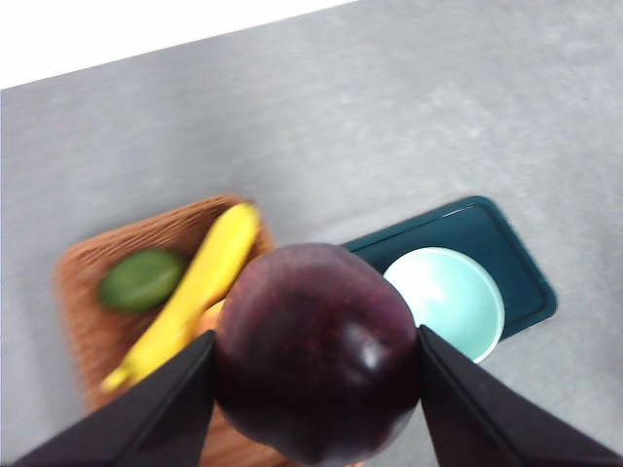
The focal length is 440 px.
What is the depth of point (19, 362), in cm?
43.4
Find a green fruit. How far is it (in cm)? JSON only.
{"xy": [140, 278], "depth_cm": 41.3}
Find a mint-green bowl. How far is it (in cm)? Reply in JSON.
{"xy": [449, 297], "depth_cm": 48.1}
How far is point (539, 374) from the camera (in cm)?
47.2
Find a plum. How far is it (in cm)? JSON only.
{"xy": [317, 350], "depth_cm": 9.4}
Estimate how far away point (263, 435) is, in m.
0.10
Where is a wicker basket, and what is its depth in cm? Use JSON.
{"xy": [84, 291], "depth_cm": 41.5}
